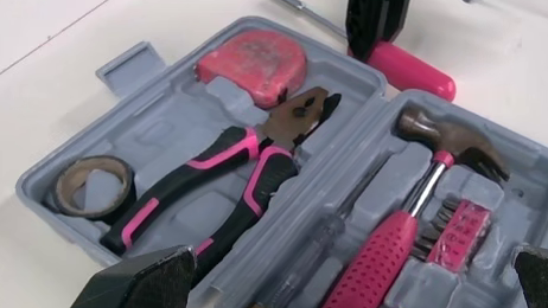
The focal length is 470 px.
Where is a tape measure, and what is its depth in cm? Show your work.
Location: (250, 64)
Edge pixels: (219, 46), (302, 84)
Size in the image = √((302 − 219)² + (84 − 46)²) = 91 px
Actual size ≈ 6.1 cm
Depth = focal length × actual size / size in the image = 470 × 6.1 / 91 = 31.5 cm
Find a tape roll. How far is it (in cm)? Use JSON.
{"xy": [91, 183], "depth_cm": 24.7}
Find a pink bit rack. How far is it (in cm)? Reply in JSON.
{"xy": [458, 237], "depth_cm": 23.5}
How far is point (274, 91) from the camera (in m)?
0.285
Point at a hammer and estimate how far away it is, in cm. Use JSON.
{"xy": [375, 273], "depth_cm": 22.0}
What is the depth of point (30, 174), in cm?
23.8
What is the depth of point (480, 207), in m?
0.246
